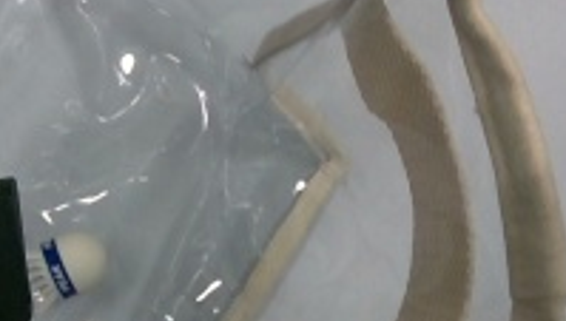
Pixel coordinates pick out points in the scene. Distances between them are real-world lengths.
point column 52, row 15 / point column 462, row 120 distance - 21.0 cm.
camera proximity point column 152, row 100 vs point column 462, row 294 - Point column 462, row 294.
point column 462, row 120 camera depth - 30.1 cm.
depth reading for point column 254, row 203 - 28.6 cm.
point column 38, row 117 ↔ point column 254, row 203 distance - 11.4 cm.
